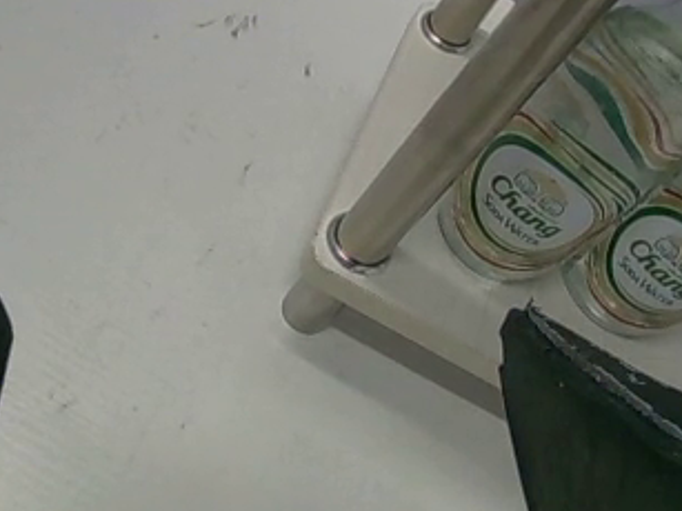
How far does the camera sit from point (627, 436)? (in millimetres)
99 millimetres
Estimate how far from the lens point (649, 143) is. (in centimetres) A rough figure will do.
32 centimetres
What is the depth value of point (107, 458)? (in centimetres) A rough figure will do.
35 centimetres
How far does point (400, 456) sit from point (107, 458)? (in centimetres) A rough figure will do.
13 centimetres
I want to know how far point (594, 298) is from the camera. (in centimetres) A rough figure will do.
40 centimetres
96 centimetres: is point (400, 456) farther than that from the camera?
Nope
